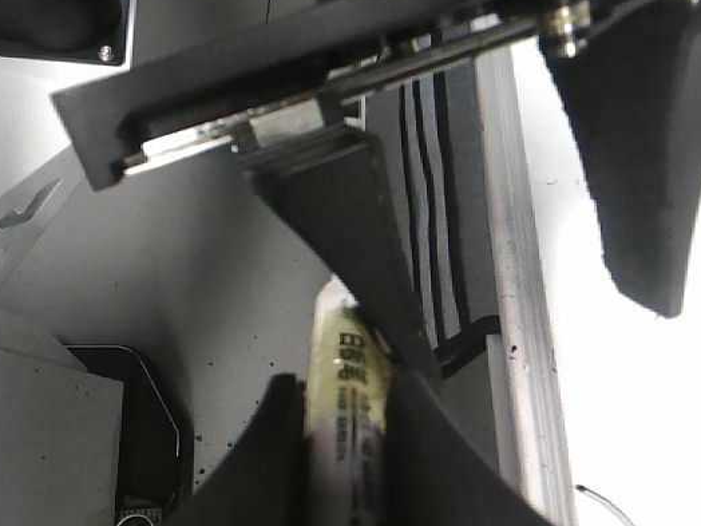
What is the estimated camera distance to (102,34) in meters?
0.41

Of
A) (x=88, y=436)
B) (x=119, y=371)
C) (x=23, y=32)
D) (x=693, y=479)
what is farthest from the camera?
(x=119, y=371)

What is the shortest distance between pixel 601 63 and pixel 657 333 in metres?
0.14

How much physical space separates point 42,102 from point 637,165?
36.0cm

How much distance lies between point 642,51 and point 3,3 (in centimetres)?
34.8

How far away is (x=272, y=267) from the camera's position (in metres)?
1.26

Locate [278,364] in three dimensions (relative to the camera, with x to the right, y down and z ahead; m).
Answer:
(-0.130, 0.184, 1.193)

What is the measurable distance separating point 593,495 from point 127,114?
0.23 m

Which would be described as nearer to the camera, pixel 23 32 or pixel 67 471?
pixel 23 32

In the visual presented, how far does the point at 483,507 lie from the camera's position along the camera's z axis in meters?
0.07

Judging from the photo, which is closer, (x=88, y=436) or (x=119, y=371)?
(x=88, y=436)

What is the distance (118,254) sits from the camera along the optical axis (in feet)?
3.98

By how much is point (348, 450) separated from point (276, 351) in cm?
112.4

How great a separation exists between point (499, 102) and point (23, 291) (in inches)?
40.94

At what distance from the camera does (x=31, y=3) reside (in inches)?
14.23

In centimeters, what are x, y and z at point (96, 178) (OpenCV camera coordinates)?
(-4.8, -1.6, 12.5)

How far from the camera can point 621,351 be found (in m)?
0.27

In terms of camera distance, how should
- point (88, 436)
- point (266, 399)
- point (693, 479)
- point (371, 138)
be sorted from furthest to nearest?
point (88, 436)
point (693, 479)
point (371, 138)
point (266, 399)

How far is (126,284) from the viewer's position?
1.20 metres

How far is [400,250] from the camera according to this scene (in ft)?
0.44

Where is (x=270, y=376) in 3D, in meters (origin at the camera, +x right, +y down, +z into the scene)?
(-0.143, 0.204, 1.182)

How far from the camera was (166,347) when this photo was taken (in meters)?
1.17

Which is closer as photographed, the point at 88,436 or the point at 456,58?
the point at 456,58
